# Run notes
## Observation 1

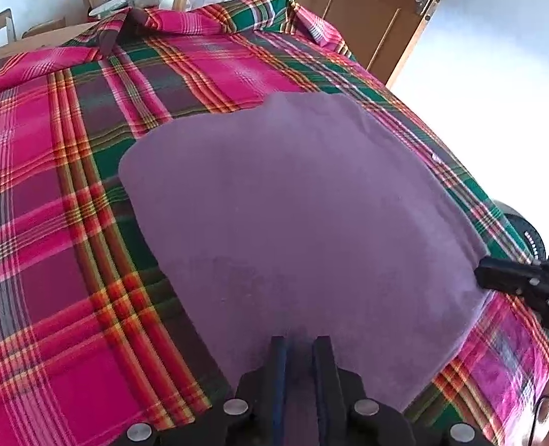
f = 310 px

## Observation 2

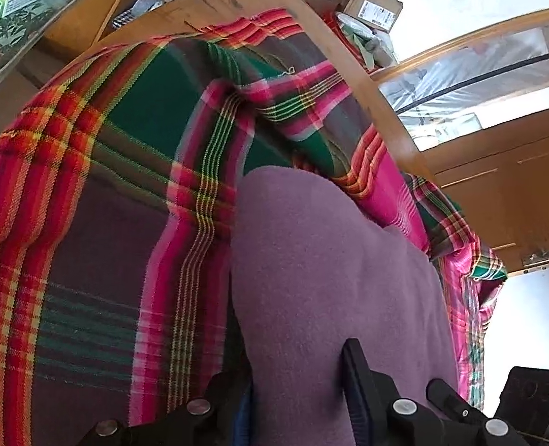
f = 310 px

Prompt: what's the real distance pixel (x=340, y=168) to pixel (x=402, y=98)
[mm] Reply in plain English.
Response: The actual distance between pixel (x=340, y=168) and pixel (x=402, y=98) is close to 1789 millimetres.

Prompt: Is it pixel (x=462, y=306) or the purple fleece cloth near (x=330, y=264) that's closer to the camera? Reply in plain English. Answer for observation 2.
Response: Out of pixel (x=462, y=306) and the purple fleece cloth near (x=330, y=264), closest to the camera is the purple fleece cloth near (x=330, y=264).

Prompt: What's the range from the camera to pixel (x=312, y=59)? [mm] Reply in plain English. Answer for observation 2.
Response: Pixel (x=312, y=59) sits 245 millimetres from the camera.

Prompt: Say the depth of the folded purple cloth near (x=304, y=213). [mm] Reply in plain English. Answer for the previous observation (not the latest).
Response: Measured from the camera, the folded purple cloth near (x=304, y=213) is 168 millimetres away.

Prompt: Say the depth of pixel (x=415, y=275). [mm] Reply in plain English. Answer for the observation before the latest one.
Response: From the lens, pixel (x=415, y=275) is about 166 millimetres away.

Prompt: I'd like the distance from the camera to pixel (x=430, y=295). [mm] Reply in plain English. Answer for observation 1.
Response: The distance between the lens and pixel (x=430, y=295) is 162 millimetres.

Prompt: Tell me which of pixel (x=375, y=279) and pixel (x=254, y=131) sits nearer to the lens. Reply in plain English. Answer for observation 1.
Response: In the comparison between pixel (x=375, y=279) and pixel (x=254, y=131), the closer to the camera is pixel (x=375, y=279).

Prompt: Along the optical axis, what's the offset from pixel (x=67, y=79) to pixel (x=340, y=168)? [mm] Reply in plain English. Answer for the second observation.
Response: The depth of pixel (x=340, y=168) exceeds that of pixel (x=67, y=79) by 114 millimetres.

